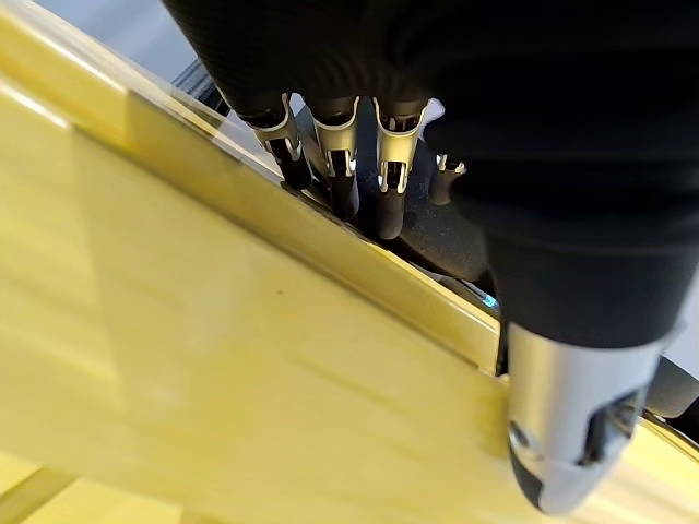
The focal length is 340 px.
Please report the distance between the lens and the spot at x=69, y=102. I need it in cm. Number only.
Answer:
7.1
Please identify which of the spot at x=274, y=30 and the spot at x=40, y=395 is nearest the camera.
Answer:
spot at x=274, y=30
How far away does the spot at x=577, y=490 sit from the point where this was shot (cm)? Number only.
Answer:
8.3
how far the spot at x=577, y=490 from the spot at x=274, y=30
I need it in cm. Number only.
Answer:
12.1
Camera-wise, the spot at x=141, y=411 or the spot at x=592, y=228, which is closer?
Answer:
spot at x=592, y=228
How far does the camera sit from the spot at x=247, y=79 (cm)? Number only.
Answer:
8.0
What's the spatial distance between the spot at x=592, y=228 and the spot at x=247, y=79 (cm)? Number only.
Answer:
7.7
